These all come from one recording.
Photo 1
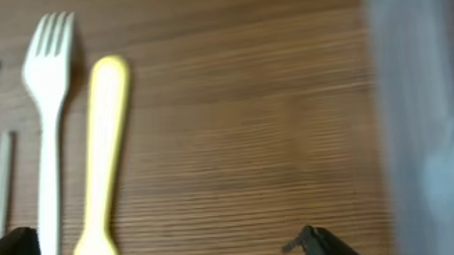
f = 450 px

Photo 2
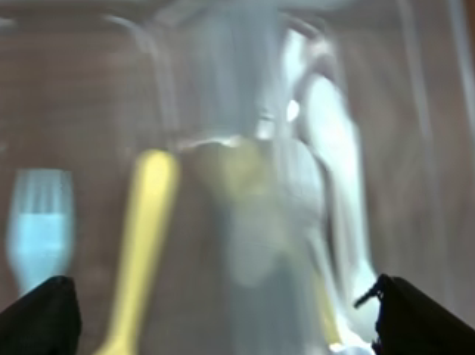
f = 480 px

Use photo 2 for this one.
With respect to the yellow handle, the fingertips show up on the right side of the frame.
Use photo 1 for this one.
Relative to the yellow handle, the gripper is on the right.
